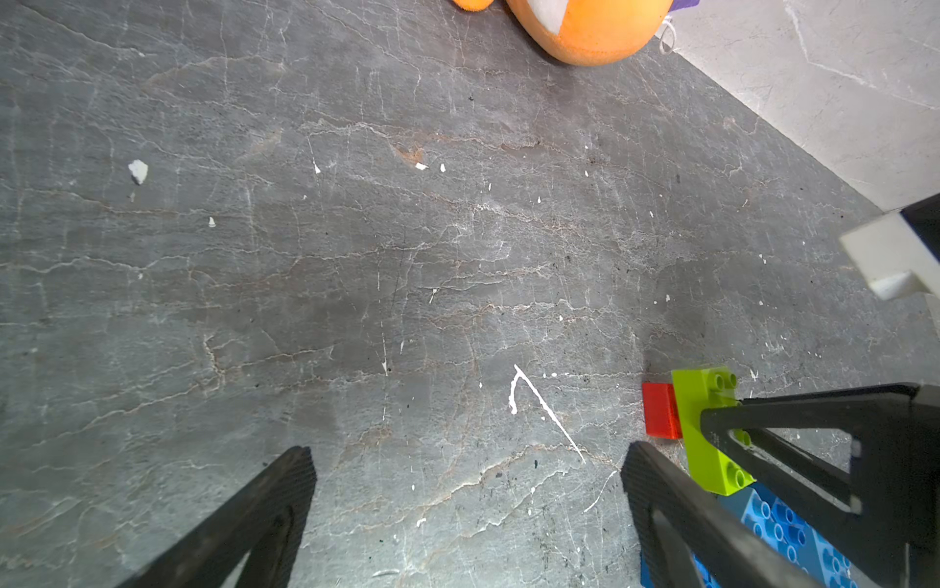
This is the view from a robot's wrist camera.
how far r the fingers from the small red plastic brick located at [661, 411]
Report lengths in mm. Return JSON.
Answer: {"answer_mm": 176}
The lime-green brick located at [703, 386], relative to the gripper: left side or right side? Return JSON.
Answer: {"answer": "right"}
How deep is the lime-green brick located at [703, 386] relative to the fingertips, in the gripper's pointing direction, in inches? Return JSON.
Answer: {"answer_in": 3.3}
